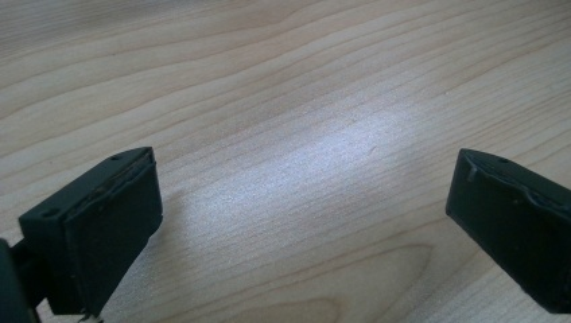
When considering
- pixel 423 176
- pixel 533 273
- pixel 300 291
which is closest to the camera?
pixel 533 273

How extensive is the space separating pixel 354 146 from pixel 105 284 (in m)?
0.095

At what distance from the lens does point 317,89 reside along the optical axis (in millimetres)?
131

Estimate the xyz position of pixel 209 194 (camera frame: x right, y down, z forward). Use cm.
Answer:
(-2.8, 1.2, 10.7)

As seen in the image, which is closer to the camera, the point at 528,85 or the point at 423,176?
the point at 423,176

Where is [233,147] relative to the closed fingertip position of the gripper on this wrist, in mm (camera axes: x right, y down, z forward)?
(-30, -8, 4)

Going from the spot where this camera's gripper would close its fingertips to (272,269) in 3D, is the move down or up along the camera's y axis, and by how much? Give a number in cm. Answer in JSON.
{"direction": "down", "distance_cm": 3.5}

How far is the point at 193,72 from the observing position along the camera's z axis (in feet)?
0.422

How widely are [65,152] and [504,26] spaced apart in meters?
0.221

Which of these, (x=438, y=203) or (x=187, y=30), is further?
(x=187, y=30)

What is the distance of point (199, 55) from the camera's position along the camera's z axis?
0.435 ft

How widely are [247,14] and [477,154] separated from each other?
121 millimetres

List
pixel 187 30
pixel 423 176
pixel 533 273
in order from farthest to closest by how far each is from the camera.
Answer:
pixel 187 30, pixel 423 176, pixel 533 273

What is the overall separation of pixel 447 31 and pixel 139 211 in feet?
0.551

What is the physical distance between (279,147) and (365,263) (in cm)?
5.4

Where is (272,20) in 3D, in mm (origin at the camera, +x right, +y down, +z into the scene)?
(-6, -70, 146)

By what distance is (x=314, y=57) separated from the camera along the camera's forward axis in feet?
0.454

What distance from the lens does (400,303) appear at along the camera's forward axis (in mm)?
98

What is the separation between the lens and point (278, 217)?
4.18 inches

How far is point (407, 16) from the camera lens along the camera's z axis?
15.6cm

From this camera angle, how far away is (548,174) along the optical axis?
0.123 metres

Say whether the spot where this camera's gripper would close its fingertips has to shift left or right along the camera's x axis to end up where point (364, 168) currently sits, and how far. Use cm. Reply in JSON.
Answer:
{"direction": "right", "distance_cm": 2.2}

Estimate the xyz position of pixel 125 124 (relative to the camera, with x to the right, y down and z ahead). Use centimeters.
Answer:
(-6.3, -1.5, 11.6)

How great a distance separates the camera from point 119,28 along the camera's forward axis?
5.30 inches

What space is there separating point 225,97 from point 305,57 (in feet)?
0.142

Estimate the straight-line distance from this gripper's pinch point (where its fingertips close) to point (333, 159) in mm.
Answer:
11
